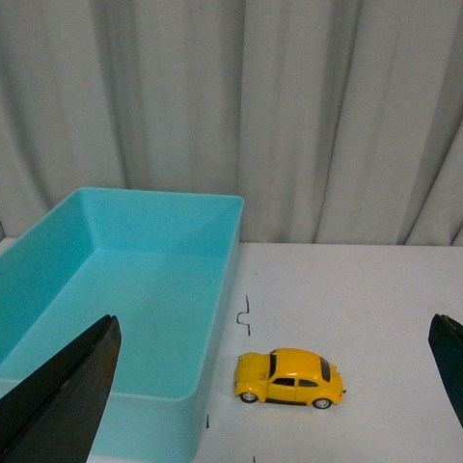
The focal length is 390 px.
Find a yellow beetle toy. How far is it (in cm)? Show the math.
Location: (291, 377)
Opposite edges: (235, 372), (342, 382)
Apparent size = sqrt((342 - 235)**2 + (382 - 372)**2) = 107 px
Real size ~ 10.4 cm
Depth = focal length * real size / apparent size = 390 * 10.4 / 107 = 37.9 cm
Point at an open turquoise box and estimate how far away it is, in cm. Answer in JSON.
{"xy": [100, 290], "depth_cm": 51.4}
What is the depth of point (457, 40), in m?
0.46
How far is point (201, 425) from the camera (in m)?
0.33
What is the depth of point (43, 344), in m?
0.43
